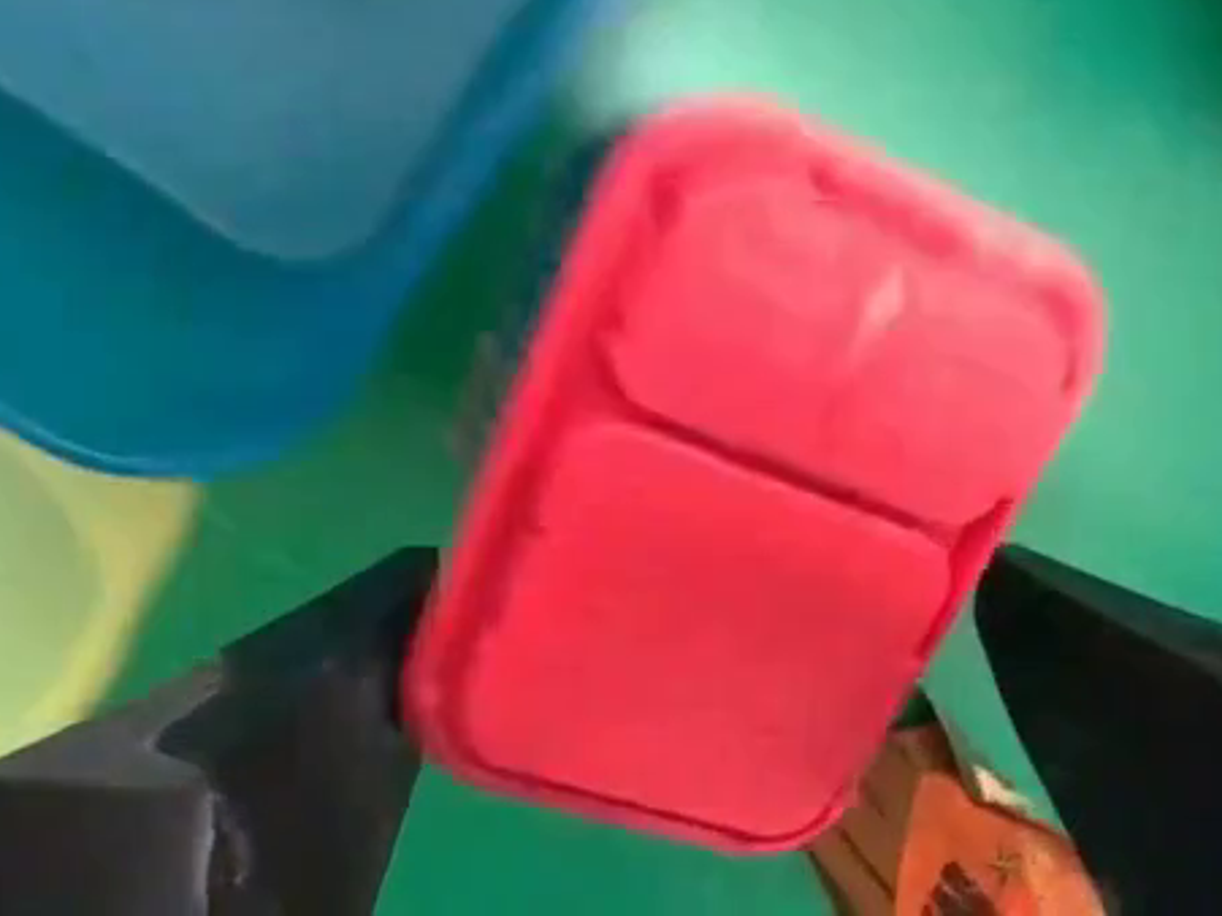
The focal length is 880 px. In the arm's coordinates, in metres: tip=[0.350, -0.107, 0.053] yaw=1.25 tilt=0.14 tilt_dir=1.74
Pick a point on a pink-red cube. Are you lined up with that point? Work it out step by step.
Pink-red cube: at (749, 470)
Going straight down, the gripper lands at: (726, 583)
Error right in the image ~ -0.007 m, ignoring height (the point only appears right of the landing spot because of the viewpoint)
Error up in the image ~ 0.026 m
Image right, in the arm's axes = (cos(yaw), sin(yaw)) = (cos(1.25), sin(1.25)) = (0.315, 0.949)
Image up, in the arm's axes = (-sin(yaw), cos(yaw)) = (-0.949, 0.315)
Move = error right * image right + error up * image up = -0.007 * (0.315, 0.949) + 0.026 * (-0.949, 0.315) = (-0.027, 0.002) m
New position = tip + move = (0.350, -0.107) + (-0.027, 0.002) = (0.323, -0.105) m
Length of the move = sqrt((-0.027)**2 + 0.002**2) = 0.027 m
Lined up (within 0.02 m)? 0.027 >= 0.02, so no
